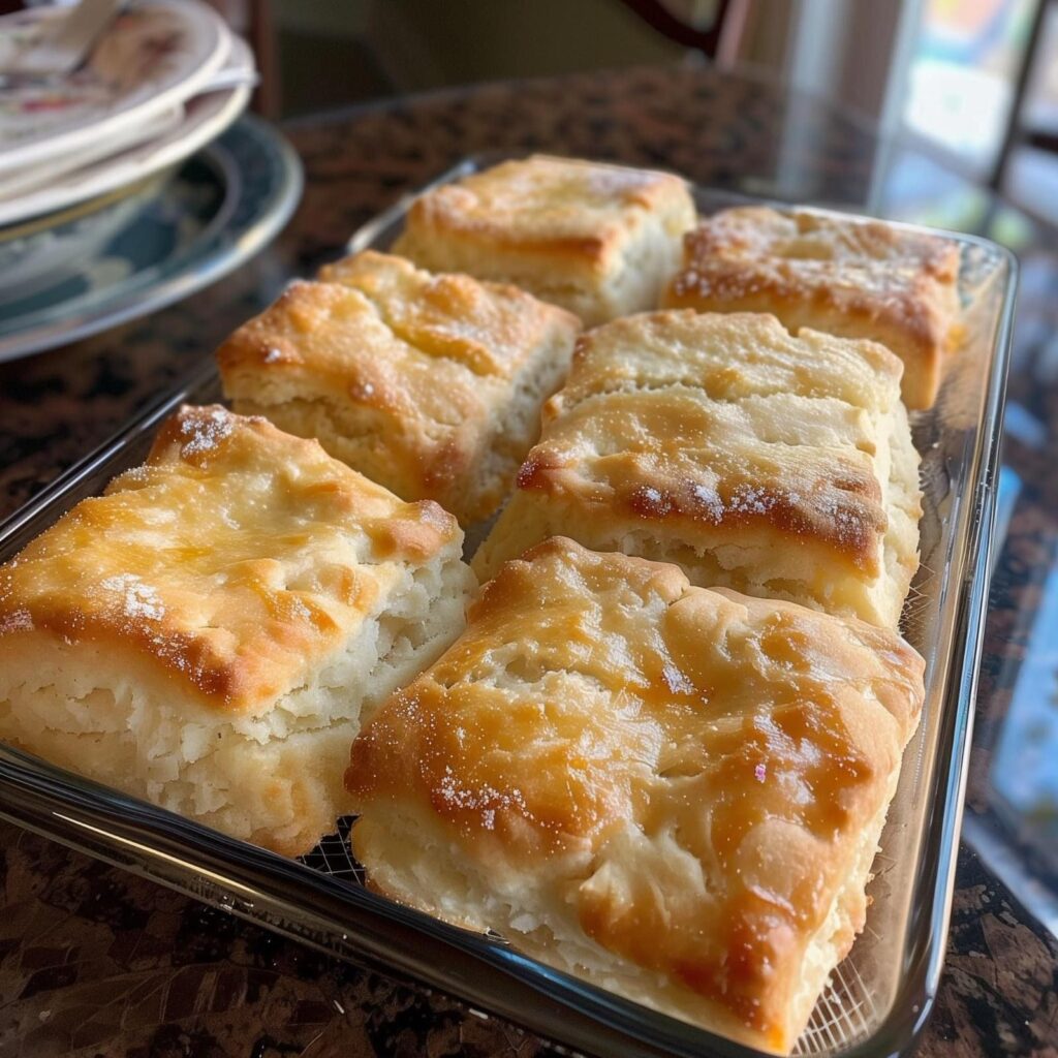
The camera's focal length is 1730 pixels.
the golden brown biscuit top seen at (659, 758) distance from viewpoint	10.7in
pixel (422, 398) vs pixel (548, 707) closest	Pixel (548, 707)
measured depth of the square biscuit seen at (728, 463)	12.8in
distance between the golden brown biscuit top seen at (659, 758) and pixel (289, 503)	3.7in
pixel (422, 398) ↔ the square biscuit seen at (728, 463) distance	2.8in
